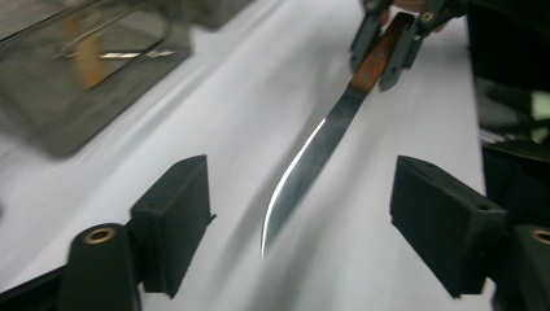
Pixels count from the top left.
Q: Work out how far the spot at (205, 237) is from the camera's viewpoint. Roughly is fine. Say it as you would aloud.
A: one hundred fifty-seven millimetres
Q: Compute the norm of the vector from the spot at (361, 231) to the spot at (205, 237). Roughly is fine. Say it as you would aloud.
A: ninety-two millimetres
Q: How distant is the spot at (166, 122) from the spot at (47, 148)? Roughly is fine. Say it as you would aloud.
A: seventy-two millimetres
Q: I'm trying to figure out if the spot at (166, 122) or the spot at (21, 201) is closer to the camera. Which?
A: the spot at (21, 201)
